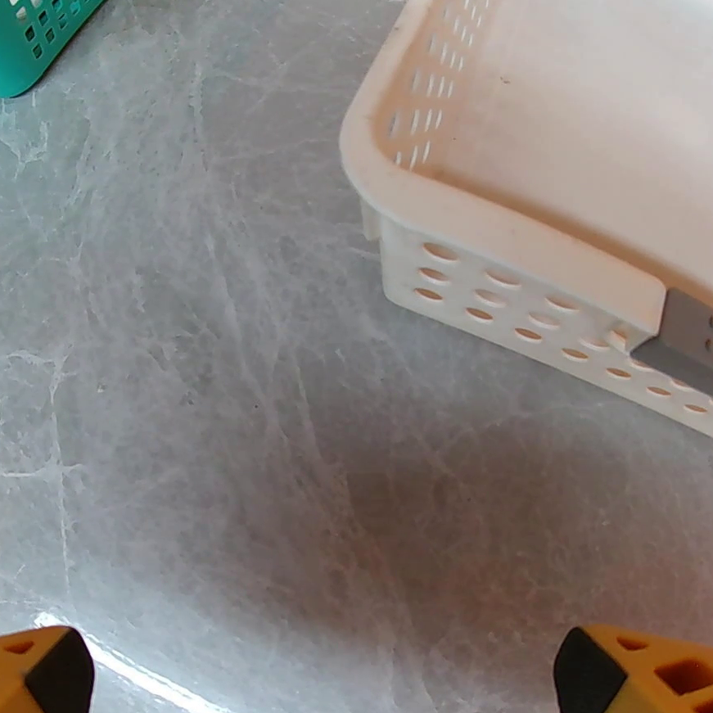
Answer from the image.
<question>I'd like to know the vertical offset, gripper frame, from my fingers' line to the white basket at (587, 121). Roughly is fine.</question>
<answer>0.09 m up relative to the gripper axis.</answer>
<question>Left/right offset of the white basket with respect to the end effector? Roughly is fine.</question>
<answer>It comes to 0.11 m to the right.</answer>
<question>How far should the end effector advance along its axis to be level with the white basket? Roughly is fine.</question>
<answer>About 0.15 m.</answer>
